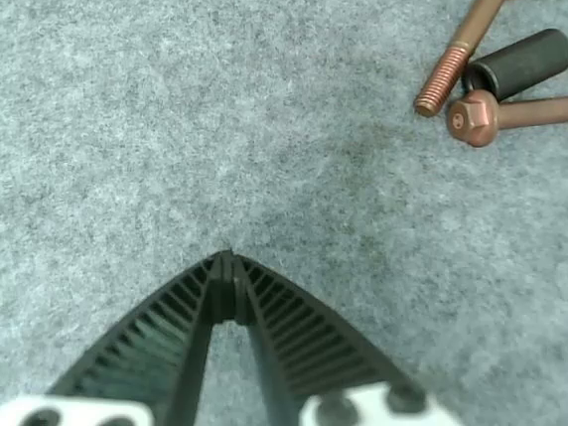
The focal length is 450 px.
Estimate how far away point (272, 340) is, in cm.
9.2
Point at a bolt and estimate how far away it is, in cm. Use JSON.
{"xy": [470, 35], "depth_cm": 17.4}
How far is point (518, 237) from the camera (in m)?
0.160
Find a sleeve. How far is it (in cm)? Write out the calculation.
Pixel: (520, 65)
Endpoints: (508, 46), (526, 89)
Apparent size = √((526 - 508)² + (89 - 46)²) = 47 px
True size ≈ 1.7 cm
Depth = focal length × true size / apparent size = 450 × 1.7 / 47 = 16.3 cm
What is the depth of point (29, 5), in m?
0.183
